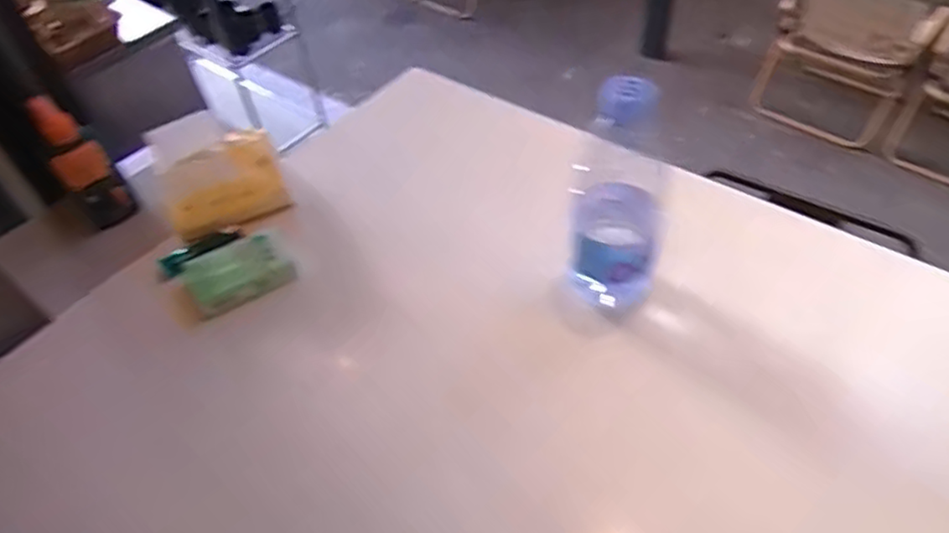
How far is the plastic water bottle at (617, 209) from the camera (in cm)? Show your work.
Endpoints: (627, 75), (607, 314)
True size ≈ 18.3 cm
Size in the image = √((627 - 607)² + (314 - 75)²) = 240 px
Focal length ≈ 640 px
Depth = focal length · true size / size in the image = 640 · 18.3 / 240 = 48.8 cm
